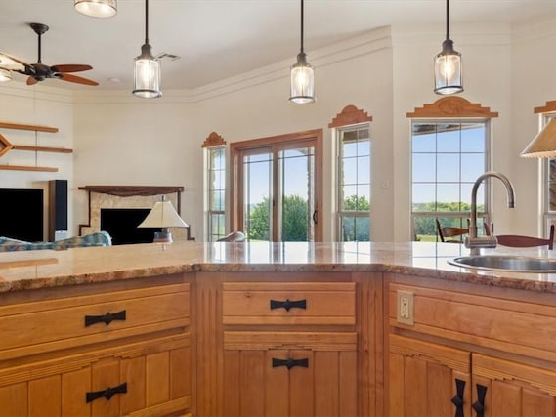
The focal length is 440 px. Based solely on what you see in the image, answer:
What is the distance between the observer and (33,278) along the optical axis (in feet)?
4.43

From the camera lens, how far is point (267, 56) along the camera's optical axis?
5435 millimetres

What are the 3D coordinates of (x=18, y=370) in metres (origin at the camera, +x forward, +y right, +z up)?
(1.33, -0.76, -0.48)

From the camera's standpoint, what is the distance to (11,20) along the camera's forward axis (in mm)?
4430

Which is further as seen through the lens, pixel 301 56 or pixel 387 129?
pixel 387 129

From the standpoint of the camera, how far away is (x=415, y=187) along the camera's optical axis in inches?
183

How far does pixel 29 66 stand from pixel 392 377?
4325 mm

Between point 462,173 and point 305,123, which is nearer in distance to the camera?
point 462,173

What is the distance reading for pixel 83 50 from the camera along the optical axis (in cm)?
529

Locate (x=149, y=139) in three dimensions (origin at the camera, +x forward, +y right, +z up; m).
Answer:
(7.08, -2.02, 1.10)

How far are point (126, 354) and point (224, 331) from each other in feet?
1.15

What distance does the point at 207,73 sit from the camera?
6.18m

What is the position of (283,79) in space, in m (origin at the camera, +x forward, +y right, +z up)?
(5.68, 0.08, 1.65)

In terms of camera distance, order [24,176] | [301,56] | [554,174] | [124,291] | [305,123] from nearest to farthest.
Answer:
[124,291], [301,56], [554,174], [305,123], [24,176]

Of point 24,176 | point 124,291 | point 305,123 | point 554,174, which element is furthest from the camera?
point 24,176

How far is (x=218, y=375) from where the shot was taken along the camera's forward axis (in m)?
1.68

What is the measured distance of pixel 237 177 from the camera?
21.2 feet

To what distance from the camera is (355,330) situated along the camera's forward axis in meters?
1.65

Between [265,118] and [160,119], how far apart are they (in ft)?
6.70

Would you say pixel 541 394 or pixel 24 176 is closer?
pixel 541 394

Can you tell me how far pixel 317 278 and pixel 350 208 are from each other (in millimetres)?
3552

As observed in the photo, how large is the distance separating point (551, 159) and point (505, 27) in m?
1.37

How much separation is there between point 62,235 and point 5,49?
267 cm
